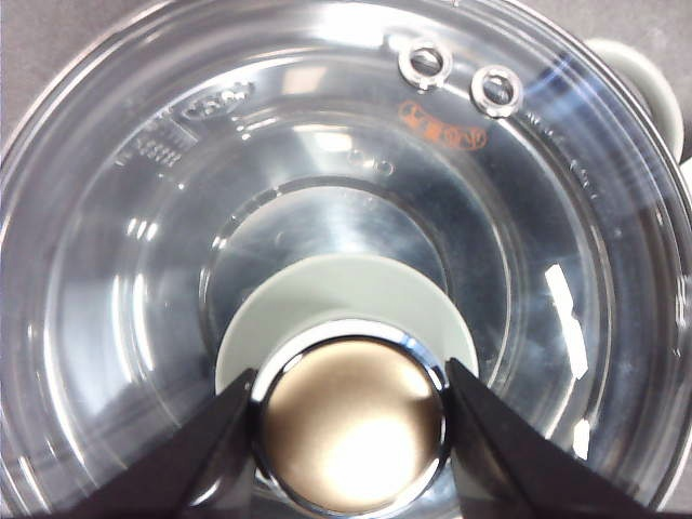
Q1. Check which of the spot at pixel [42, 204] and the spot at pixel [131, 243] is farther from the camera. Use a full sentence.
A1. Measured from the camera, the farther of the spot at pixel [42, 204] and the spot at pixel [131, 243] is the spot at pixel [131, 243].

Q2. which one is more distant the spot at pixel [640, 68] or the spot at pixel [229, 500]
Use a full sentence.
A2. When the spot at pixel [640, 68] and the spot at pixel [229, 500] are compared by camera distance, the farther is the spot at pixel [640, 68].

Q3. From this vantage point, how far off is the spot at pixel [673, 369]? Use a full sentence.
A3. Seen from the camera, the spot at pixel [673, 369] lies at a depth of 0.171 metres.

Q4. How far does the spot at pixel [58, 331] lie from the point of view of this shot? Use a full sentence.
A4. The spot at pixel [58, 331] is at a depth of 0.182 metres.

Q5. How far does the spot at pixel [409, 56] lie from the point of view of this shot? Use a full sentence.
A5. Relative to the camera, the spot at pixel [409, 56] sits at a depth of 0.168 metres.

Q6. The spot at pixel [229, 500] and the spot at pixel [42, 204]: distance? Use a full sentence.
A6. The spot at pixel [229, 500] and the spot at pixel [42, 204] sit about 0.129 metres from each other.

